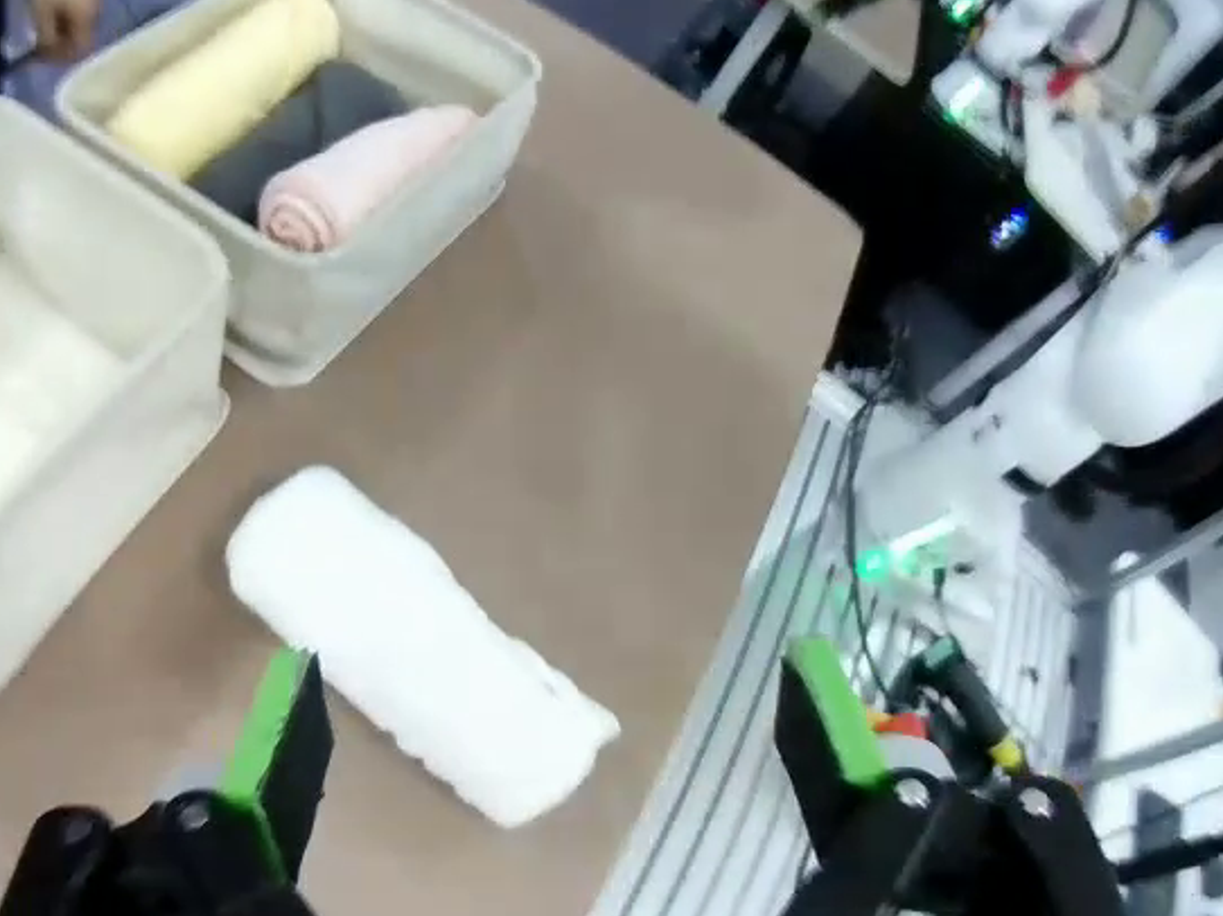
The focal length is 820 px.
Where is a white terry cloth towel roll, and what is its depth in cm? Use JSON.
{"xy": [353, 592], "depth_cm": 36.8}
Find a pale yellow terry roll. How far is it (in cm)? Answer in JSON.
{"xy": [217, 91], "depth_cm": 46.0}
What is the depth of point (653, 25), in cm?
249.8
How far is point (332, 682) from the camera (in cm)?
38.2
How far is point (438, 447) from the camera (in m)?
0.506
